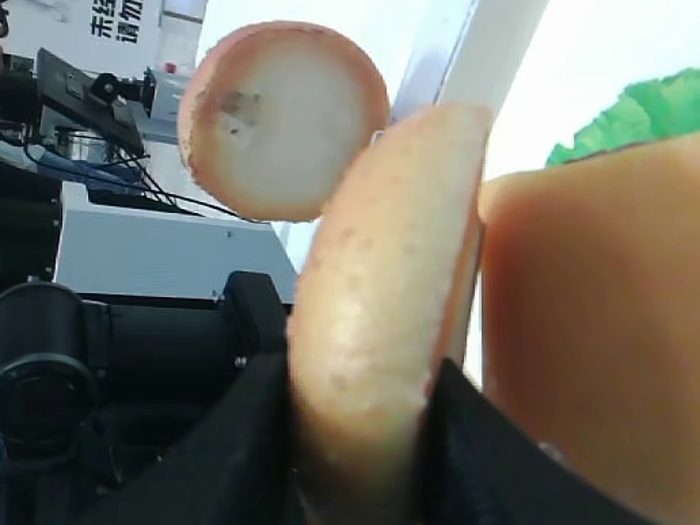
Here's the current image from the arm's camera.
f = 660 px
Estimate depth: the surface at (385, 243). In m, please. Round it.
0.10 m.
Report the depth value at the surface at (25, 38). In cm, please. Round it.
280 cm.
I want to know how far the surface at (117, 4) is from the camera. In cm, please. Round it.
285 cm.
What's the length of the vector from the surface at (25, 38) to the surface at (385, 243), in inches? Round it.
125 in.
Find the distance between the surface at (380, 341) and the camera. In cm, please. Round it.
9 cm.
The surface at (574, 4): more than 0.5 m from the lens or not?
No.
